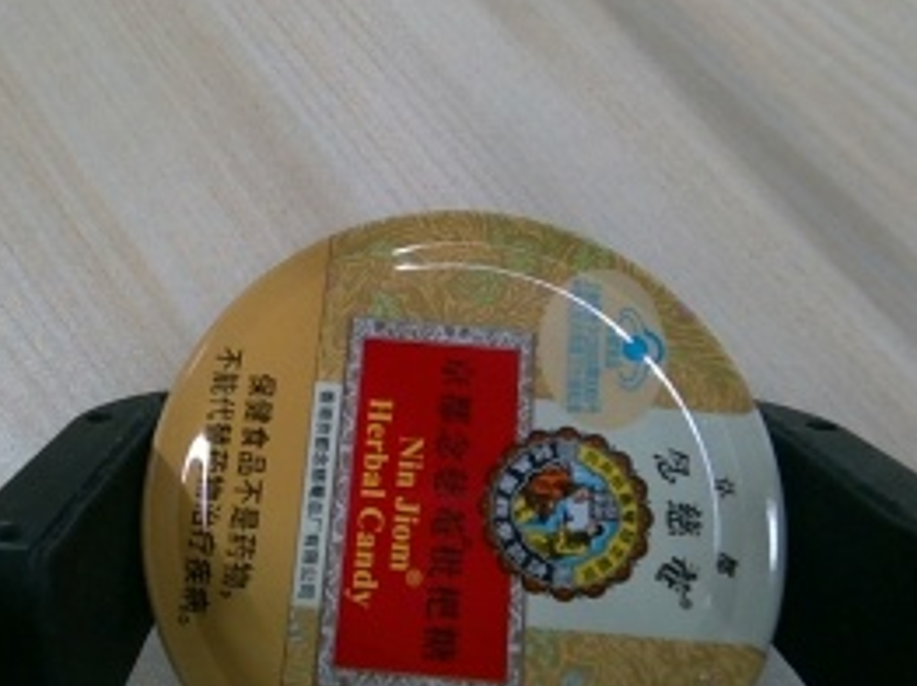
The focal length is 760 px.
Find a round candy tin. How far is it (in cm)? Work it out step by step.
Pixel: (467, 516)
Opposite edges: (148, 505), (778, 505)
Size in pixels = 778 - 148 = 630 px
True size ≈ 5.9 cm
Distance = focal length · true size / size in pixels = 760 · 5.9 / 630 = 7.1 cm
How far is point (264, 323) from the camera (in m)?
0.08
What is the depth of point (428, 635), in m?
0.07
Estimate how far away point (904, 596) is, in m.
0.06
